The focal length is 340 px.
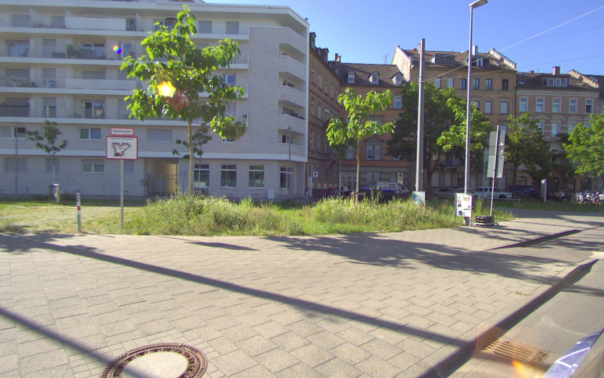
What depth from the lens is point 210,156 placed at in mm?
33635

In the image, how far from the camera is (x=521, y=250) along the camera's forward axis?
28.5ft

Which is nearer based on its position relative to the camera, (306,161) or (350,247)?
(350,247)

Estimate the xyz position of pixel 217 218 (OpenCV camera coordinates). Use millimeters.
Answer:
(-2451, 812, 9870)

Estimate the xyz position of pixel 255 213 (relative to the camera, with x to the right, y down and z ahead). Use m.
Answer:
(-1.63, 0.85, 11.96)

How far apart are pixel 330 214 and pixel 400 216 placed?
8.30ft

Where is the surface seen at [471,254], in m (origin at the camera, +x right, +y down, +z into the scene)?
(3.72, 1.38, 7.61)

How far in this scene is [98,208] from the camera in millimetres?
16050

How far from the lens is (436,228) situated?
11604 millimetres

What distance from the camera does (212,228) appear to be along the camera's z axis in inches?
373

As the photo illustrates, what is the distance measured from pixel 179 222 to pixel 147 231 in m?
1.32

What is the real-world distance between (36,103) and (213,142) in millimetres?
17508

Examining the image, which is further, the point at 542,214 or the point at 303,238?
the point at 542,214

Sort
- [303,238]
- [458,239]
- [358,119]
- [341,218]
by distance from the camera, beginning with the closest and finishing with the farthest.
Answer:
1. [303,238]
2. [458,239]
3. [341,218]
4. [358,119]

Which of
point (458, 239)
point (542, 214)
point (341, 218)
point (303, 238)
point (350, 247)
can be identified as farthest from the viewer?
point (542, 214)

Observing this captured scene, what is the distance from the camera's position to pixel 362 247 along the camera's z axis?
25.5 ft

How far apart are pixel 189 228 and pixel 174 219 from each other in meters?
1.14

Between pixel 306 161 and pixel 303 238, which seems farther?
pixel 306 161

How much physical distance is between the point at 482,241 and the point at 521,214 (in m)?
12.3

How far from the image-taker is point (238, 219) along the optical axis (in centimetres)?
1016

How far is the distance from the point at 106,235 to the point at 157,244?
1.82 metres

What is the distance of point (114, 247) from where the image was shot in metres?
6.60

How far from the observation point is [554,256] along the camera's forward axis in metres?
7.80
